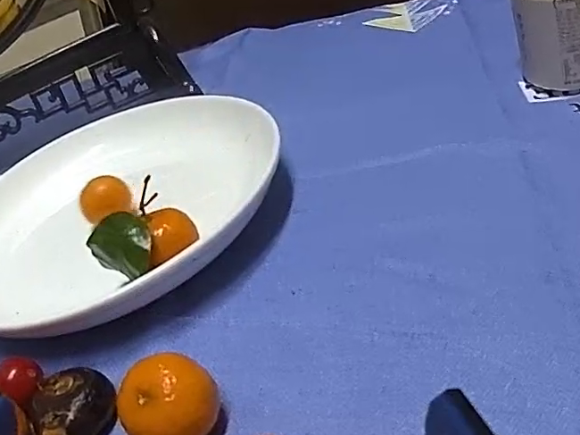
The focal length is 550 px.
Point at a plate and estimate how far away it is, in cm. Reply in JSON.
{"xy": [19, 268], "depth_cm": 36.6}
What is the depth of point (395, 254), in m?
0.266
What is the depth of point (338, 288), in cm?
26.1
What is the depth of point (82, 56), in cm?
51.1
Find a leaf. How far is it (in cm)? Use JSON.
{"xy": [118, 240], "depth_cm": 26.9}
